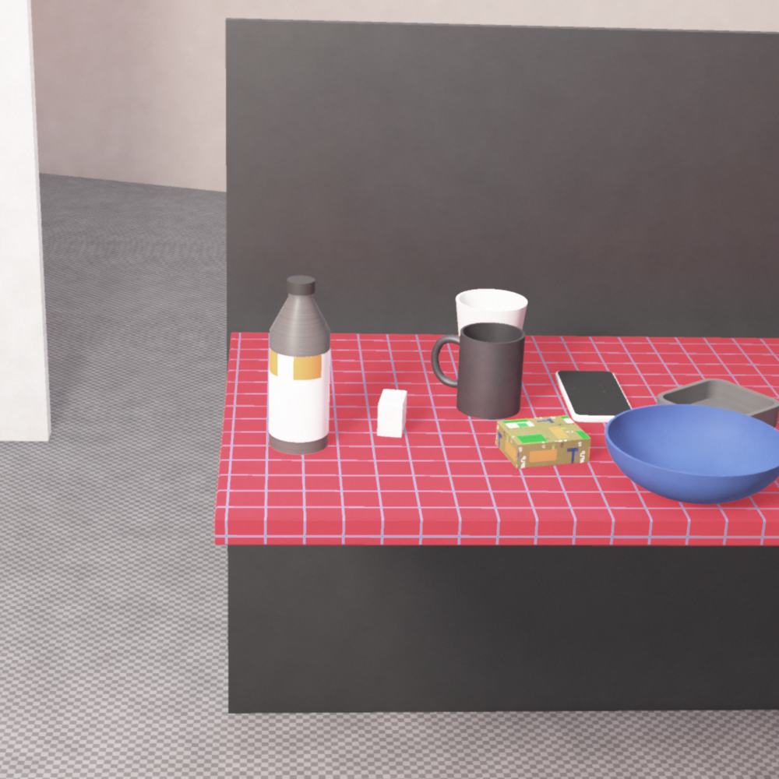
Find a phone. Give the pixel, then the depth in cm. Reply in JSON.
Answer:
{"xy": [592, 395], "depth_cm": 187.0}

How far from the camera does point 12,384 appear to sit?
3296 millimetres

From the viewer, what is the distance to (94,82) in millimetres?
5377

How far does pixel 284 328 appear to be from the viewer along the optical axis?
65.19 inches

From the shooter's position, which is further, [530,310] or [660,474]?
[530,310]

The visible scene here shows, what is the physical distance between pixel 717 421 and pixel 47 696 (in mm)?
1226

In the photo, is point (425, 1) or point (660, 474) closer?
point (660, 474)

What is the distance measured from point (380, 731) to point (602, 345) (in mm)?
719

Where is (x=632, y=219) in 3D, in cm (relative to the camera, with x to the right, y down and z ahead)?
(33.5, -23.4, 216.4)

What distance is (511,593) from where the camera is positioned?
236.6 cm

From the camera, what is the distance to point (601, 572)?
236.2cm

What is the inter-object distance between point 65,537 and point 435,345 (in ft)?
4.343

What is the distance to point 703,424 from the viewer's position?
1.721 meters

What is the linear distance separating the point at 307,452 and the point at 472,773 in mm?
792

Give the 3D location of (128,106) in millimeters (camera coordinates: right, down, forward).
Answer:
(-889, -966, 5374)

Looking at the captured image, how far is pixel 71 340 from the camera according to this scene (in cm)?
394.5

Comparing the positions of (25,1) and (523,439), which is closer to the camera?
(523,439)

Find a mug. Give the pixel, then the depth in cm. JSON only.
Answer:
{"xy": [485, 369], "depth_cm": 178.8}

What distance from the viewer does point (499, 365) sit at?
70.31 inches
